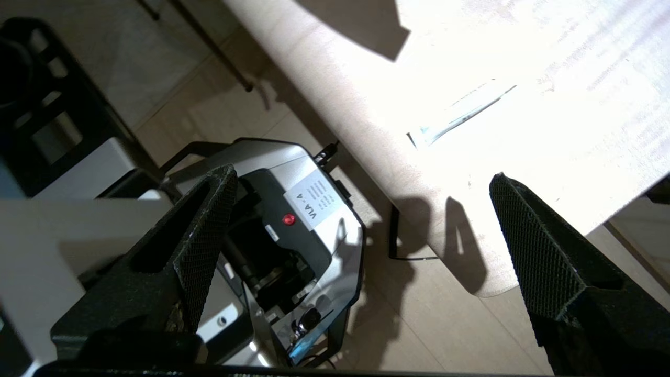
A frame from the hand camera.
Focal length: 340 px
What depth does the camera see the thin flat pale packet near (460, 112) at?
Approx. 21.7 cm
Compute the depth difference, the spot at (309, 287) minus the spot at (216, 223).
Approx. 73.0 cm
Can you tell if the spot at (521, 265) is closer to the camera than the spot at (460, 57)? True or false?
True
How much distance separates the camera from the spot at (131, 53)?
Approx. 114.4 cm
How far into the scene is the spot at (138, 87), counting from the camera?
Approx. 113.5 cm
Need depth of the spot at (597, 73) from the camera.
Approx. 20.7 cm
